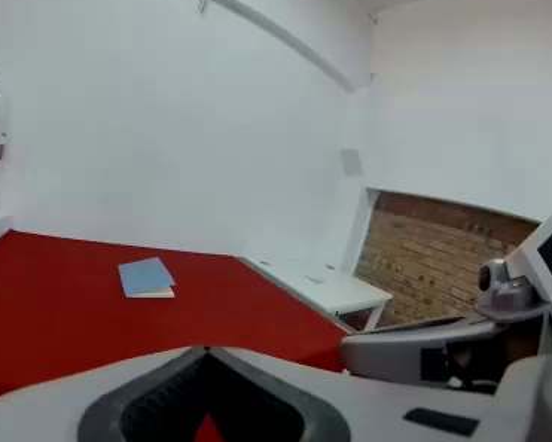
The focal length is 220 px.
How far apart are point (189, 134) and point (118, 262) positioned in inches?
27.50

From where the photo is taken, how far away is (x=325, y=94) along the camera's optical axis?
5.243 feet

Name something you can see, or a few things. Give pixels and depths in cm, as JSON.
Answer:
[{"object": "notebook", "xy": [148, 279], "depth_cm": 60.2}]

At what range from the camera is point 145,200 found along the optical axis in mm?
925

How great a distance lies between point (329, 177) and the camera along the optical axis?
1.767m

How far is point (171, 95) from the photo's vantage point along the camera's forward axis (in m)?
0.921

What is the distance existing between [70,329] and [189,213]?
33.06 inches

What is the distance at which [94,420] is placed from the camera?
0.103 ft

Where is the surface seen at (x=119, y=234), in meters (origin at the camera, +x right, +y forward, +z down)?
(-0.714, 0.866, 0.054)

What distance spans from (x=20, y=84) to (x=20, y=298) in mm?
914

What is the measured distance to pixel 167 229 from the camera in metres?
1.023

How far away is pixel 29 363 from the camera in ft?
0.564

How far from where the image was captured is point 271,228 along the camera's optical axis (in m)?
1.474

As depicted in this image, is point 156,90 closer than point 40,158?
No

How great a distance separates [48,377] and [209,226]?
1.023 m

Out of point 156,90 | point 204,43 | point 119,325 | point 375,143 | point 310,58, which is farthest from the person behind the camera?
point 375,143

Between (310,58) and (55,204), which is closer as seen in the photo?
(55,204)

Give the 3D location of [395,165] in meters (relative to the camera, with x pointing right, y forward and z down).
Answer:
(0.906, 1.701, -0.412)
